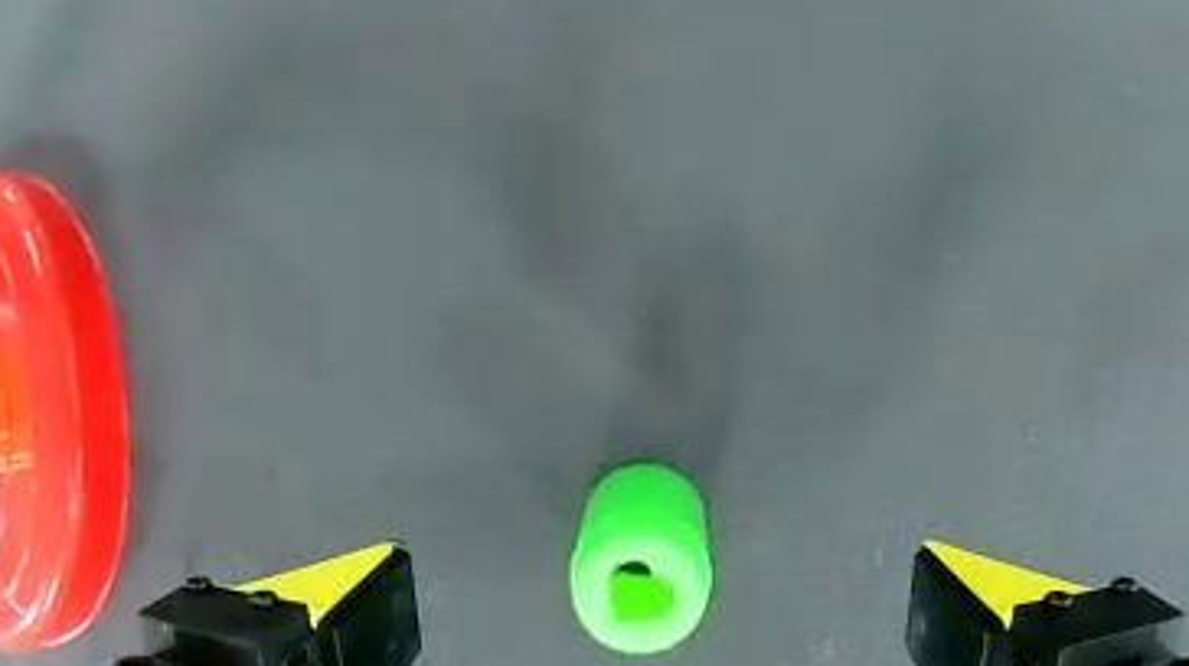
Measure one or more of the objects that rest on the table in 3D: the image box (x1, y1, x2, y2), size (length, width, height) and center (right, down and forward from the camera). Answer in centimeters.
green cylinder: [568, 464, 712, 656]; [2.7, 2.3, 5.3]; [1.0, 4.2, 13.6] cm

